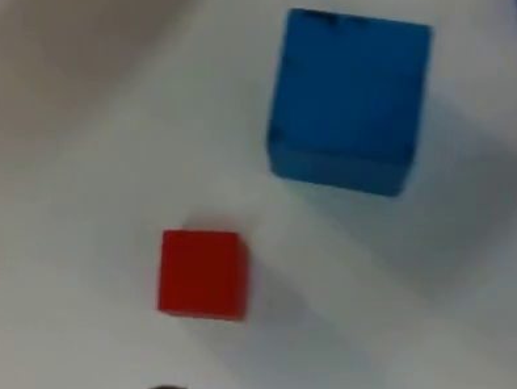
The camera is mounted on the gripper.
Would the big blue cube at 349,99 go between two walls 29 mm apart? Nope
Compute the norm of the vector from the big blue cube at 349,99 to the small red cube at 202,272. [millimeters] Around 79 mm
